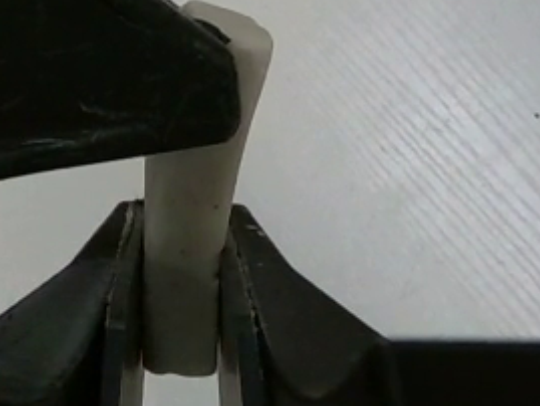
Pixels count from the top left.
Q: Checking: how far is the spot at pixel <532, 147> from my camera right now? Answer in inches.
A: I'd estimate 13.6 inches.
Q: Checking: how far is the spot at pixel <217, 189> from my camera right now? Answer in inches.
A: I'd estimate 4.5 inches.
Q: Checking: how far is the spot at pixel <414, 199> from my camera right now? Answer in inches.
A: I'd estimate 13.8 inches.
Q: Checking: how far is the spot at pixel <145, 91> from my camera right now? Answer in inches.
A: I'd estimate 4.0 inches.
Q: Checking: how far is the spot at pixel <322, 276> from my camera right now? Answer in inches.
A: I'd estimate 13.6 inches.
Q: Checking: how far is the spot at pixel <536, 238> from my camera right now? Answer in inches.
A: I'd estimate 13.1 inches.
